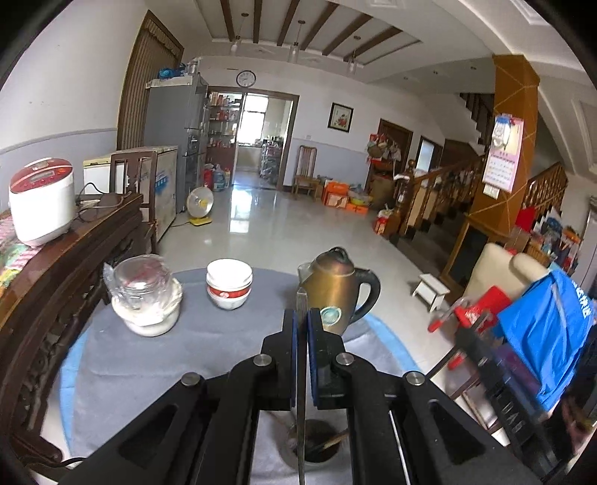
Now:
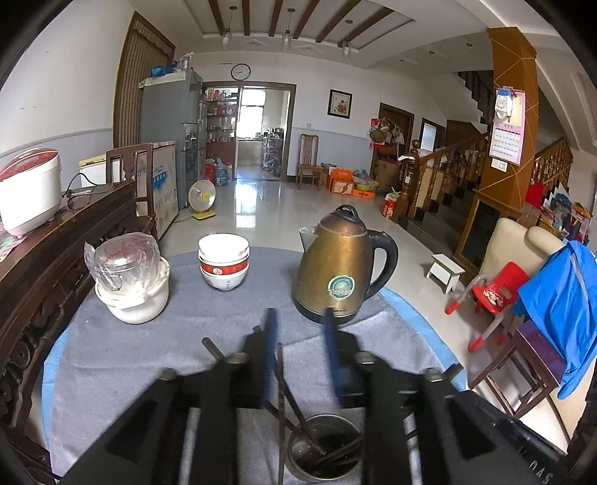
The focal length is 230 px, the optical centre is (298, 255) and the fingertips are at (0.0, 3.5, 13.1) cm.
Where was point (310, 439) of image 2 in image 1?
[302, 435]
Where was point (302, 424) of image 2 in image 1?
[297, 423]
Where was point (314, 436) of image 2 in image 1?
[305, 433]
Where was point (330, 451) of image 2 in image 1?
[316, 444]
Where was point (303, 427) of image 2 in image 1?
[298, 426]
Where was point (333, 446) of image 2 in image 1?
[317, 441]
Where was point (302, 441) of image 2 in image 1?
[294, 438]
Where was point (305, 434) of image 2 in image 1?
[299, 431]
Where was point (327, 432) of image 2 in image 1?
[312, 431]
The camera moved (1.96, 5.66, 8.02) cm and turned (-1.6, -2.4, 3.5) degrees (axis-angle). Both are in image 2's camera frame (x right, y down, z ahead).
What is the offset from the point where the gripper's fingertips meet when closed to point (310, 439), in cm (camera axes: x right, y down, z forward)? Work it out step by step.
Same point in image 1: (302, 435)
Lens distortion: too large to triangulate
Estimated depth ≈ 19.0 cm
Right of the camera ≈ 1.3 cm
Down from the camera ≈ 19.9 cm
From the fingertips = (right, down, depth) - fingertips = (1.3, 19.9, 19.0) - (0.0, 3.5, 13.1) = (1.3, 16.4, 5.9) cm
Between the fingers? no
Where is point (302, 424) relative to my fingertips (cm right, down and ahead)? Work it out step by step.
Same point in image 1: (297, 423)
Lens distortion: too large to triangulate
Estimated depth ≈ 19.3 cm
Right of the camera ≈ 0.4 cm
Down from the camera ≈ 17.6 cm
From the fingertips = (right, down, depth) - fingertips = (0.4, 17.6, 19.3) - (0.0, 3.5, 13.1) = (0.4, 14.1, 6.2) cm
Between the fingers? no
